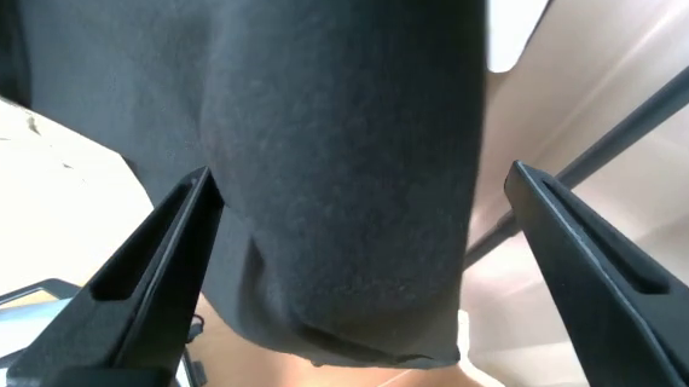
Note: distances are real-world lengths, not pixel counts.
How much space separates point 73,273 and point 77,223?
157 millimetres

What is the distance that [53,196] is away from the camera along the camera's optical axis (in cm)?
116.3

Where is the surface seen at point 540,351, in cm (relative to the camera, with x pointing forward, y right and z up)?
(90.8, 45.5, -36.5)

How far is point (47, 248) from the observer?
3.582ft

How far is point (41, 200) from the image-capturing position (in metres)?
1.151

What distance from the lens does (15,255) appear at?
1066 millimetres

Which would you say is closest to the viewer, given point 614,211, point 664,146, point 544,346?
point 664,146

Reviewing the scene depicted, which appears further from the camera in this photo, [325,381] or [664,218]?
[325,381]

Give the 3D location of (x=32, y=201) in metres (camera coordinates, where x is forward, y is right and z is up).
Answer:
(1.143, -0.942, -0.024)

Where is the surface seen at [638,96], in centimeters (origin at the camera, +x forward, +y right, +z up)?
(50.2, 37.7, 12.5)

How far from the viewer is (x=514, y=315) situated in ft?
3.211

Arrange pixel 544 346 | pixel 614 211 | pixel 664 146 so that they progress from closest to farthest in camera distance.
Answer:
pixel 664 146
pixel 614 211
pixel 544 346

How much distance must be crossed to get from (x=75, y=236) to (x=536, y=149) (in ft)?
4.040

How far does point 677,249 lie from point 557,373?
1.473 feet

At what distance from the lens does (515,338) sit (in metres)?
0.988

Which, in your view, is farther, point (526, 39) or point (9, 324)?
point (9, 324)

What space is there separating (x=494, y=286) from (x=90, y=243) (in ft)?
3.747

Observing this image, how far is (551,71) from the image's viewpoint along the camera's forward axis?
59.9 cm

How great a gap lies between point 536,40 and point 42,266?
1303 mm

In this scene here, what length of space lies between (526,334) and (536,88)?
605 mm

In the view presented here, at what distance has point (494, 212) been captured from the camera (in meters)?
0.914

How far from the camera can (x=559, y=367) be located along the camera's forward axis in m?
0.866

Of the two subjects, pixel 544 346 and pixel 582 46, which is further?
pixel 544 346
